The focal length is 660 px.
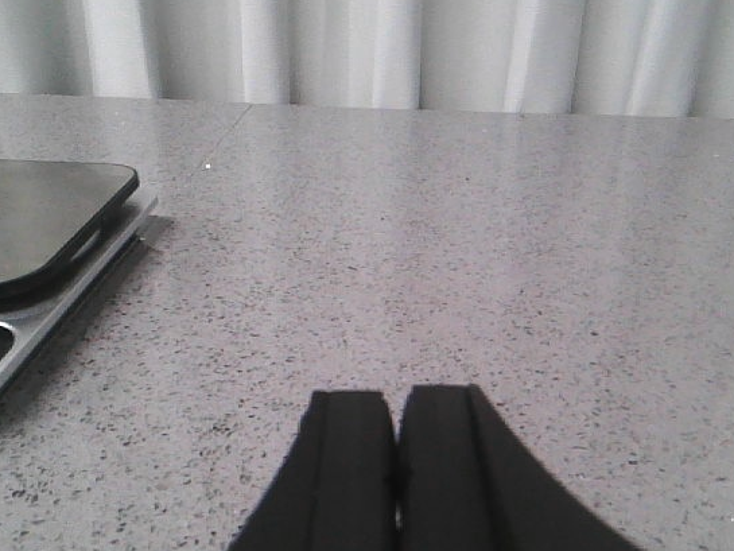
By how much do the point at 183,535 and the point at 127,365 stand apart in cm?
9.4

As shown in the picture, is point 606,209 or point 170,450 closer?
point 170,450

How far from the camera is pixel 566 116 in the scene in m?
0.66

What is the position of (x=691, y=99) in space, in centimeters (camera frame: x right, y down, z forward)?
(33.6, -18.3, 68.0)

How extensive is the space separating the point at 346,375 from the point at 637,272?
183 mm

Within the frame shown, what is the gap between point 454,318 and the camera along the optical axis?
12.30 inches

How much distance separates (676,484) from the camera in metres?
0.22

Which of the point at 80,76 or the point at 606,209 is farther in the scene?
the point at 80,76

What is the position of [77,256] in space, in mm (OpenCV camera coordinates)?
(-131, -9, 305)

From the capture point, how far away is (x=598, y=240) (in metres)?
0.40

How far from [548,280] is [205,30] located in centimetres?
48.7

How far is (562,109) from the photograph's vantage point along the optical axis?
68.7 cm

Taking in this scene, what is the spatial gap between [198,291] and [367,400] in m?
0.24

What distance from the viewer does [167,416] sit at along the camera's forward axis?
0.25 metres

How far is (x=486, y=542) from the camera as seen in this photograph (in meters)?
0.07

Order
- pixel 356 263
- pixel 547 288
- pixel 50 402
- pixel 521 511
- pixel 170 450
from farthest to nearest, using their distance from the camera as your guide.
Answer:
1. pixel 356 263
2. pixel 547 288
3. pixel 50 402
4. pixel 170 450
5. pixel 521 511

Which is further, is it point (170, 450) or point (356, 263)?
point (356, 263)

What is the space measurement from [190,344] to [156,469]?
0.243ft

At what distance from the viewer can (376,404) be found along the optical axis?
10.3 cm

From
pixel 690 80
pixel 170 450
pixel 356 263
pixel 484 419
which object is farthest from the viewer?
pixel 690 80

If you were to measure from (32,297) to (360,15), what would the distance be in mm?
483

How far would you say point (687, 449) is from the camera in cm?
23.7

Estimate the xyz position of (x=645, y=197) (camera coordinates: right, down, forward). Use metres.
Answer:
(0.195, -0.055, 0.462)
